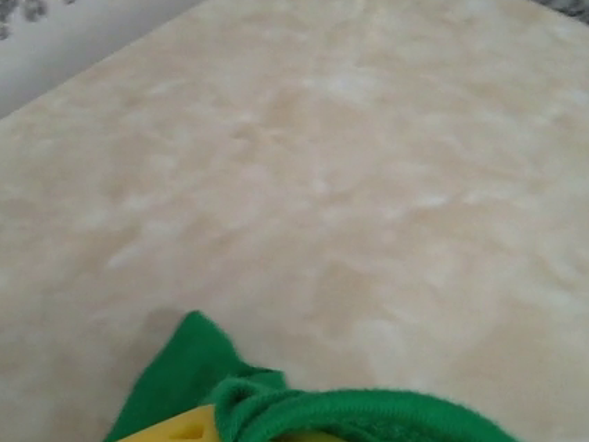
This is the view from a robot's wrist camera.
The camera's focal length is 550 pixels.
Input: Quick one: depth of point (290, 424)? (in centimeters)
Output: The estimated depth of point (290, 424) from the camera is 7.4 centimeters.
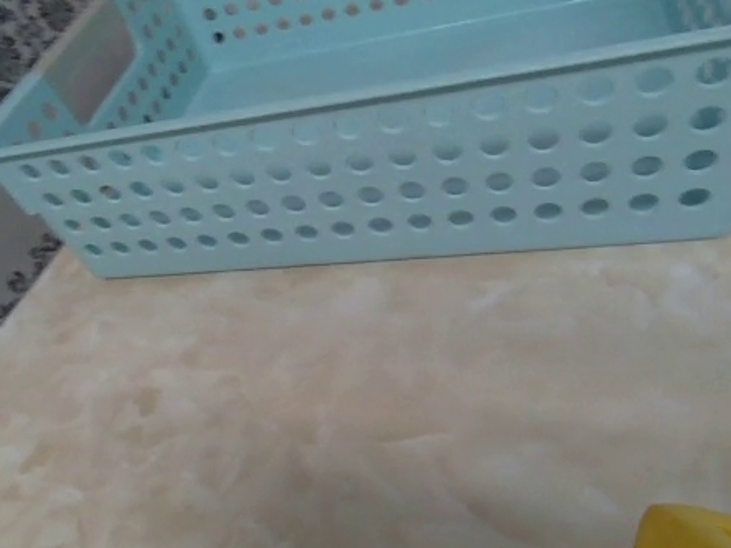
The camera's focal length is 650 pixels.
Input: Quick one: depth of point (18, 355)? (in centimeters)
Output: The estimated depth of point (18, 355) from the camera is 28.2 centimeters.
